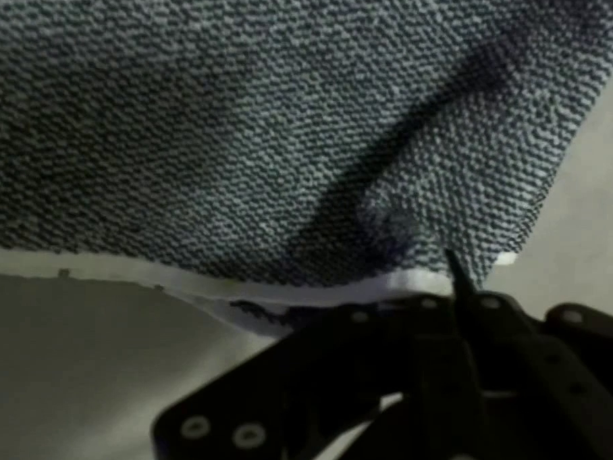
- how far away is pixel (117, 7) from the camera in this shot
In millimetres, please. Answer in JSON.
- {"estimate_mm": 155}
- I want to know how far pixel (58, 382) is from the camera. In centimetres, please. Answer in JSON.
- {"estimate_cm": 24}
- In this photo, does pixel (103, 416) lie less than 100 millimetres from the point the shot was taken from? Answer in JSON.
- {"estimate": false}
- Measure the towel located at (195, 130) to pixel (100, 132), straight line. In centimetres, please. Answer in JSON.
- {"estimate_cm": 3}
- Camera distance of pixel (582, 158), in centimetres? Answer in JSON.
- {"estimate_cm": 25}
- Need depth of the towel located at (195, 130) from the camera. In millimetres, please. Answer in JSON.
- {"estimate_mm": 171}
